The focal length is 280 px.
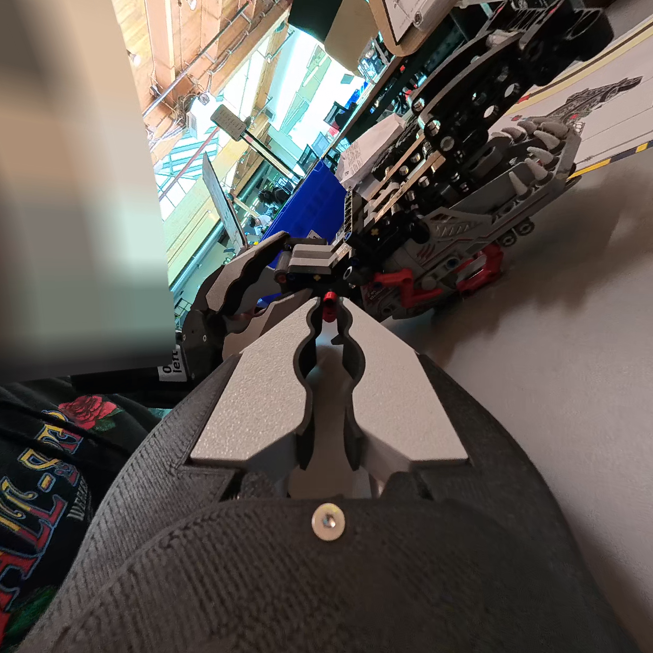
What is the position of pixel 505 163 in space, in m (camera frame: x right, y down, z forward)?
(0.081, -0.073, 0.127)

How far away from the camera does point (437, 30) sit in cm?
135.8

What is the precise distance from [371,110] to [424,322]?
2224 millimetres

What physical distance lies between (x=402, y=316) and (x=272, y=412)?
0.13m

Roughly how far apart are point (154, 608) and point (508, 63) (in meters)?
0.17

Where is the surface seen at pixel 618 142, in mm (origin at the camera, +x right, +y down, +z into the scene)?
(146, -92, 140)

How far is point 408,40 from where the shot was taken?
0.40 m

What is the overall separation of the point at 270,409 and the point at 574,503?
0.306 ft

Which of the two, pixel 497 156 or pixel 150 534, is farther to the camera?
pixel 497 156

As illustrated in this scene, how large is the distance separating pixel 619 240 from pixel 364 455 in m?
0.14

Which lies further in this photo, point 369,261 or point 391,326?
point 391,326

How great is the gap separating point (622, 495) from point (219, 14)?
6.79 m

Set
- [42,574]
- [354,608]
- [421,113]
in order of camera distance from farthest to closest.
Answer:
[42,574] → [421,113] → [354,608]

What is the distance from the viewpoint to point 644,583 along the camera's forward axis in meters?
0.07

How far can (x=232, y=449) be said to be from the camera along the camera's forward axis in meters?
0.07

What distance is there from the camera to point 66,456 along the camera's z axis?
24.3cm

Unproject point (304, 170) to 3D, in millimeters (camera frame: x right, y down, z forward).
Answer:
(-314, -2243, 4095)

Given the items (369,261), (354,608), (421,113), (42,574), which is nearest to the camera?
(354,608)

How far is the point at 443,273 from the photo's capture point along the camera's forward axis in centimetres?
15.4

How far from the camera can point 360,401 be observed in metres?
0.08

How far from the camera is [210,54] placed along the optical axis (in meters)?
4.85

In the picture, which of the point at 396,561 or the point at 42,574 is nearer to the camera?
the point at 396,561

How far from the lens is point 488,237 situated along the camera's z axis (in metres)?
0.14
